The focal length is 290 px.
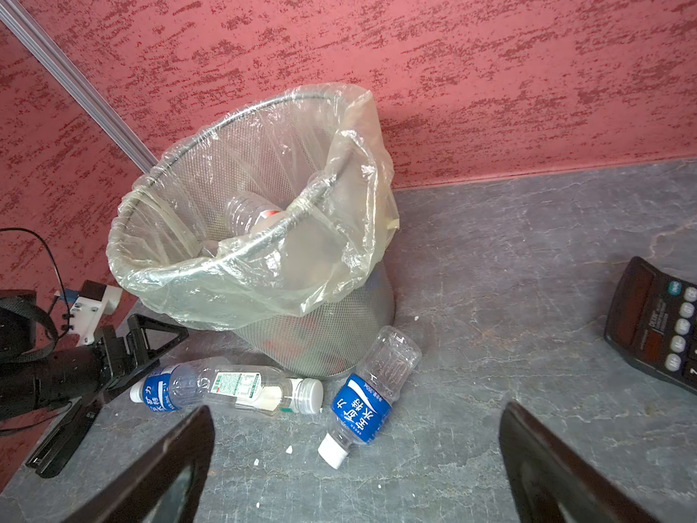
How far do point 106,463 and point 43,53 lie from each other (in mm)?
728

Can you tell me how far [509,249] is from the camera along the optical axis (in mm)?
458

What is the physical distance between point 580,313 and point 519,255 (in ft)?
0.356

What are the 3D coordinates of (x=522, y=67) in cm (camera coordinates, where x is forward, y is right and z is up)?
(42.8, 25.9, 27.1)

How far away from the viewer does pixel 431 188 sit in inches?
23.48

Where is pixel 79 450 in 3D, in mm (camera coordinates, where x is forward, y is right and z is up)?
(505, -449, -295)

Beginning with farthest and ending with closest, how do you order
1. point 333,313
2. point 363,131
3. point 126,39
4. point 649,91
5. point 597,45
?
point 126,39, point 649,91, point 597,45, point 333,313, point 363,131

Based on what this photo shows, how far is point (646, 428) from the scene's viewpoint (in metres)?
0.293

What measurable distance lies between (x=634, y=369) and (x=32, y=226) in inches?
39.03

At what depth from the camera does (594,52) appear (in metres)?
0.396

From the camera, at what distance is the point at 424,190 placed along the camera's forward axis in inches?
23.64

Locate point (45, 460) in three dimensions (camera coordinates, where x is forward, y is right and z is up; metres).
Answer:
(0.480, -0.480, -0.295)

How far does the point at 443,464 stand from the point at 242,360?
1.100 ft

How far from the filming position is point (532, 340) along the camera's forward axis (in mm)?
374

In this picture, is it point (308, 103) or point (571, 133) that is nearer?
point (308, 103)

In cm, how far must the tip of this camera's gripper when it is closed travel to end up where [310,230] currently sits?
14.0

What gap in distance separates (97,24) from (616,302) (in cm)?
91.1

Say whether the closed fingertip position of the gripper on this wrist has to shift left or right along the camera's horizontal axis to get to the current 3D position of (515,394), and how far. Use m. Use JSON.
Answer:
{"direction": "right", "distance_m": 0.196}

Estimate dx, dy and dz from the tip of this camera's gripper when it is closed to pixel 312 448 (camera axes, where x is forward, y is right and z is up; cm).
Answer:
(29.1, -4.7, -17.8)

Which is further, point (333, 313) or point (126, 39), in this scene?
point (126, 39)

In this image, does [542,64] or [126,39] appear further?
[126,39]

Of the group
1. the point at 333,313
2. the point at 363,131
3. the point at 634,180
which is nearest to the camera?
the point at 363,131

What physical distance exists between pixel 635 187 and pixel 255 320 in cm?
58.1

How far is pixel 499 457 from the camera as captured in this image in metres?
0.319

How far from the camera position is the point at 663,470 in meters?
0.274

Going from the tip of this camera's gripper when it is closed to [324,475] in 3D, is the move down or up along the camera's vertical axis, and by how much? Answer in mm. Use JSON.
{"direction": "down", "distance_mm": 195}

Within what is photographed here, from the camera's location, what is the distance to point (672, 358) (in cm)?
29.7
